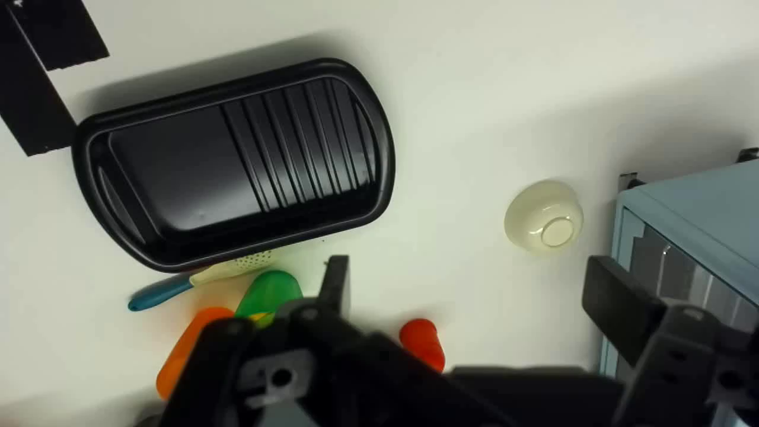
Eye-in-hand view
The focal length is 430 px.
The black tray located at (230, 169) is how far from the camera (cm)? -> 39.1 centimeters, roughly.
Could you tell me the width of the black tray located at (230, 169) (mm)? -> It measures about 151 millimeters.
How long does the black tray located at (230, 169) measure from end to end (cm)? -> close to 25.7 centimeters
